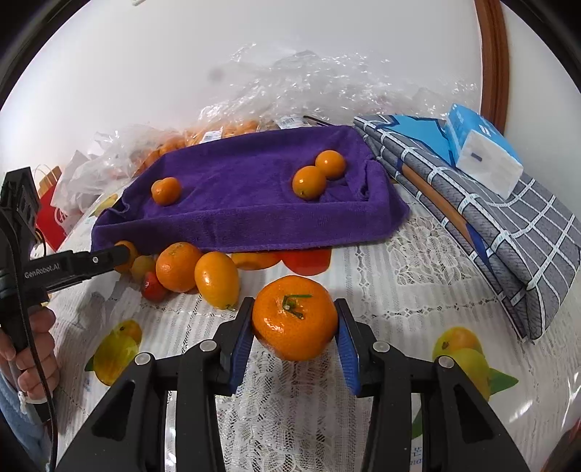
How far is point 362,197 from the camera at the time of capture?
19.1cm

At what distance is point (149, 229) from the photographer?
180 millimetres

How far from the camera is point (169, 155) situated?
327 mm

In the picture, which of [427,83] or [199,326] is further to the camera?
[427,83]

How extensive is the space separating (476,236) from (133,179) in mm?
557

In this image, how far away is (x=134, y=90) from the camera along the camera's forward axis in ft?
1.187

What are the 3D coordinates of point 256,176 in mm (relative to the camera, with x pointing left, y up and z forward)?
(49, 89, 269)

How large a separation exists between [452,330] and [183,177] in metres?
0.380

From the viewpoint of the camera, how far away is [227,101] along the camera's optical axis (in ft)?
1.280

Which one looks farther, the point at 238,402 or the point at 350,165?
the point at 350,165

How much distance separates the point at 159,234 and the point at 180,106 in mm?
430

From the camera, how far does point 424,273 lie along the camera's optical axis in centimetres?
14.6

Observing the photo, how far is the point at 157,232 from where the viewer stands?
181 millimetres

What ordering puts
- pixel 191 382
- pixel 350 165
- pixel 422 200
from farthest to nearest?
pixel 350 165
pixel 422 200
pixel 191 382

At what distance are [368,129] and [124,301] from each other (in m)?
0.335

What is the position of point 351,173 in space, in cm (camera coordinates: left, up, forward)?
(-6.0, 7.9, 22.5)

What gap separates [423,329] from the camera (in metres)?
0.118

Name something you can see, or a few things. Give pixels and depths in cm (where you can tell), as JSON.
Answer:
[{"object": "stemmed mandarin", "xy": [295, 312], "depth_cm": 9.9}, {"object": "purple towel", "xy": [254, 207], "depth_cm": 16.4}, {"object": "folded grey checked cloth", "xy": [490, 217]}, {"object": "tissue pack", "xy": [483, 153]}, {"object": "small red fruit", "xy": [152, 286], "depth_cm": 14.8}, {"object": "red paper bag", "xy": [54, 214]}]
